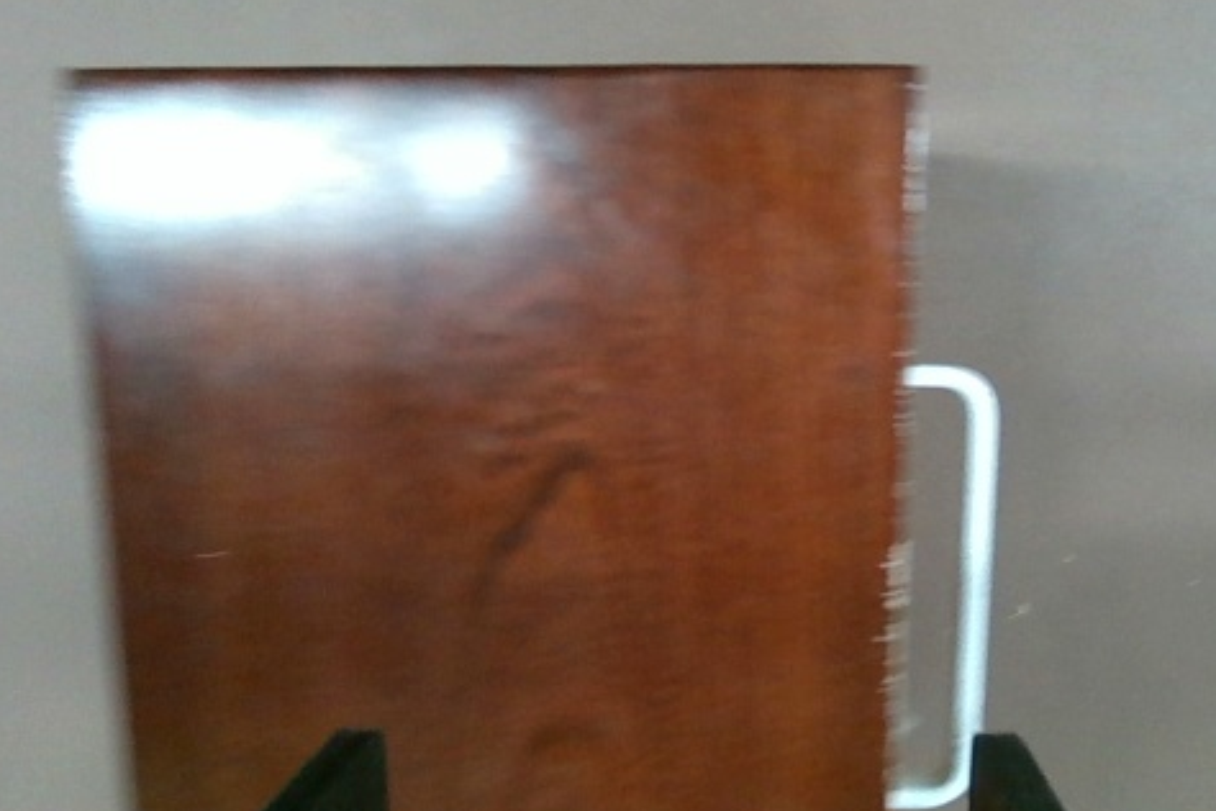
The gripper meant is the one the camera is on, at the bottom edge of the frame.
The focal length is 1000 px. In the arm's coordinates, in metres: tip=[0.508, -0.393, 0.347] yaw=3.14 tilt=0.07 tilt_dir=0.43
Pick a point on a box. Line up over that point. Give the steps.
Box: at (504, 501)
Where the gripper would land: (736, 558)
Offset right in the image ≈ -0.072 m
Offset up in the image ≈ 0.019 m
Image right, in the arm's axes = (cos(yaw), sin(yaw)) = (cos(3.14), sin(3.14)) = (-1.000, 0.002)
Image up, in the arm's axes = (-sin(yaw), cos(yaw)) = (-0.002, -1.000)
Move = offset right × image right + offset up × image up = -0.072 × (-1.000, 0.002) + 0.019 × (-0.002, -1.000) = (0.072, -0.019) m
New position = tip + move = (0.508, -0.393) + (0.072, -0.019) = (0.580, -0.412) m
Distance to move = √(0.072² + (-0.019)²) = 0.074 m
Lined up to begin with (within 0.02 m)? 0.074 ≥ 0.02, so no
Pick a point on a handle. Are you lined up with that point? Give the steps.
Handle: at (976, 576)
Where the gripper would land: (736, 558)
Offset right in the image ≈ 0.108 m
Offset up in the image ≈ -0.069 m
Image right, in the arm's axes = (cos(yaw), sin(yaw)) = (cos(3.14), sin(3.14)) = (-1.000, 0.002)
Image up, in the arm's axes = (-sin(yaw), cos(yaw)) = (-0.002, -1.000)
Move = offset right × image right + offset up × image up = 0.108 × (-1.000, 0.002) + (-0.069) × (-0.002, -1.000) = (-0.108, 0.069) m
New position = tip + move = (0.508, -0.393) + (-0.108, 0.069) = (0.400, -0.324) m
Distance to move = √((-0.108)² + 0.069²) = 0.128 m
Lined up (within 0.02 m)? 0.128 ≥ 0.02, so no
